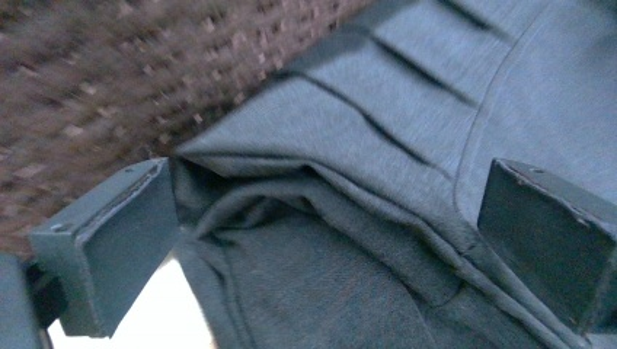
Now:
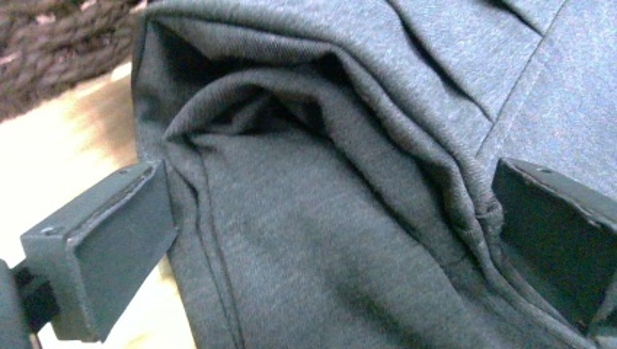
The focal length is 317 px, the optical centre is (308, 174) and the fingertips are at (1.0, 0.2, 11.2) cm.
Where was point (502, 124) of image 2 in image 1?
[461, 182]
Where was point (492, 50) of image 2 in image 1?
[441, 125]
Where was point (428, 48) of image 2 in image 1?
[389, 133]
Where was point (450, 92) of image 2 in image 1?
[414, 163]
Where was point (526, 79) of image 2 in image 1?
[471, 144]
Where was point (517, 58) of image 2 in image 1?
[461, 129]
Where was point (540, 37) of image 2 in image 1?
[477, 109]
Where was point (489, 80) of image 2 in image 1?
[444, 149]
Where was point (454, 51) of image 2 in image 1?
[411, 132]
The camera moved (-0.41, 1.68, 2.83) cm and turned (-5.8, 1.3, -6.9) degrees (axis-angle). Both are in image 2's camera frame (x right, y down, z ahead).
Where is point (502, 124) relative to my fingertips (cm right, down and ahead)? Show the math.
In image 1: (461, 182)
Lens distortion: small
Without the rotation = (461, 182) rotated by (5.8, -1.3, 6.9) degrees = (452, 168)
Shift in x = 452 − 502 = -50 px
Pixels from centre = 452 − 308 = 144 px
Depth = (focal length × move right − pixels from centre × move ahead) ÷ shift = (317 × (-0.41) − 144 × 2.83) ÷ (-50) = (-129.97 − 407.52) ÷ (-50) = -537.49 ÷ (-50) = 10.7 cm
Right of the camera = (x − centre x) × depth ÷ focal length = (502 − 308) × 10.7 ÷ 317 = 6.5 cm
Down from the camera = (y − centre y) × depth ÷ focal length = (124 − 174) × 10.7 ÷ 317 = -1.7 cm
From the fingertips = (right, down, depth) − fingertips = (6.5, -1.7, 10.7) − (1.0, 0.2, 11.2) = (5.5, -1.9, -0.5) cm
If I closed now, would that point be between the fingertips? no
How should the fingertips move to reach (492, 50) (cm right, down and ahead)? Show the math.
In image 1: (441, 125)
Lens distortion: small
Without the rotation = (441, 125) rotated by (5.8, -1.3, 6.9) degrees = (442, 108)
Shift in y = 108 − 50 = 58 px
Pixels from centre = 108 − 174 = -66 px
Depth = (focal length × move down − pixels from centre × move ahead) ÷ shift = (317 × 1.68 − (-66) × 2.83) ÷ 58 = (532.56 − (-186.78)) ÷ 58 = 719.34 ÷ 58 = 12.4 cm
Right of the camera = (x − centre x) × depth ÷ focal length = (492 − 308) × 12.4 ÷ 317 = 7.2 cm
Down from the camera = (y − centre y) × depth ÷ focal length = (50 − 174) × 12.4 ÷ 317 = -4.9 cm
From the fingertips = (right, down, depth) − fingertips = (7.2, -4.9, 12.4) − (1.0, 0.2, 11.2) = (6.2, -5.1, 1.2) cm
If I closed now, would that point be between the fingertips? no
